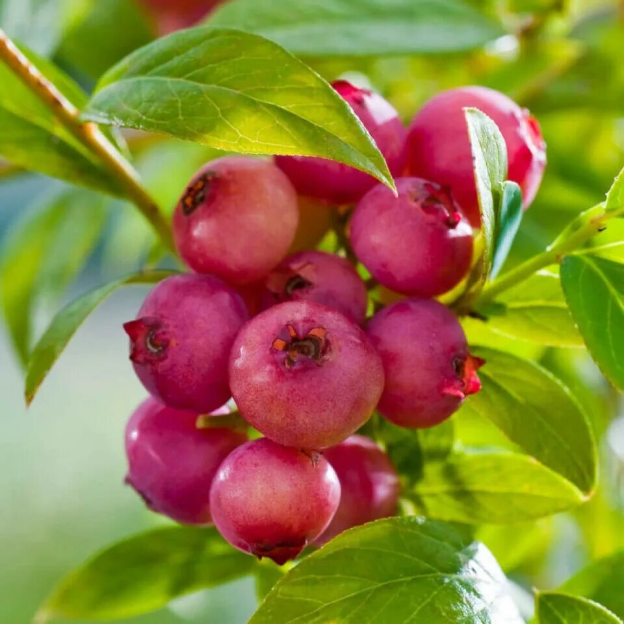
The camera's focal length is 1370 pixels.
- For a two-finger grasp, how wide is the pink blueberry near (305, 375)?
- 13 millimetres
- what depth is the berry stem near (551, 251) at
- 130 millimetres
